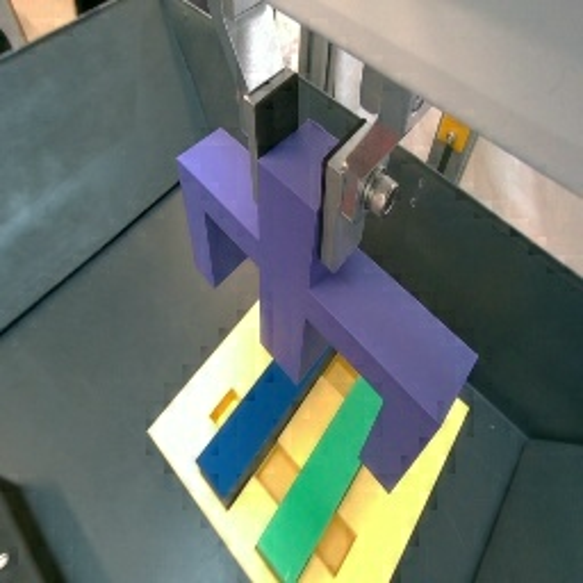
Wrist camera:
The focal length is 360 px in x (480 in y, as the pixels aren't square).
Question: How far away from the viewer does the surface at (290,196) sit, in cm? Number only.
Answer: 13.4

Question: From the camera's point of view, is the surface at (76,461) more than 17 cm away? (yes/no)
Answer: yes

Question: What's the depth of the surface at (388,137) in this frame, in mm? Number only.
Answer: 113

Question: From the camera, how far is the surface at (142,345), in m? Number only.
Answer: 0.444

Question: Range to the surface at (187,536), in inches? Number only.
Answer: 13.9

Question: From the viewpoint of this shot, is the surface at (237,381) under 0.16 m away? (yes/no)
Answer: no

